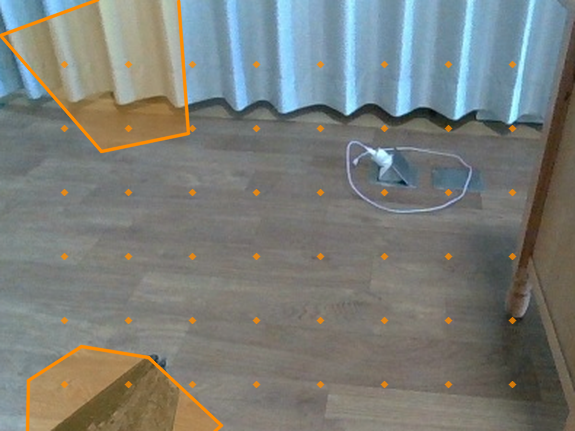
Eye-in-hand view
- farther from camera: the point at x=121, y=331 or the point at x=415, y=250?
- The point at x=415, y=250.
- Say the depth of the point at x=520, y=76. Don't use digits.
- One hundred sixty-five centimetres.
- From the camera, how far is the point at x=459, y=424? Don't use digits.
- Seventy-six centimetres.
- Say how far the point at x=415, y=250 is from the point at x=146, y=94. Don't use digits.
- One hundred twelve centimetres.
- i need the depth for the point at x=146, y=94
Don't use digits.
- One hundred ninety-one centimetres.
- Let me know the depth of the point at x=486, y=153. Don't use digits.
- One hundred sixty-one centimetres.
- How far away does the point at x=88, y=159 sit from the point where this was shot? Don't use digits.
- One hundred sixty-two centimetres.
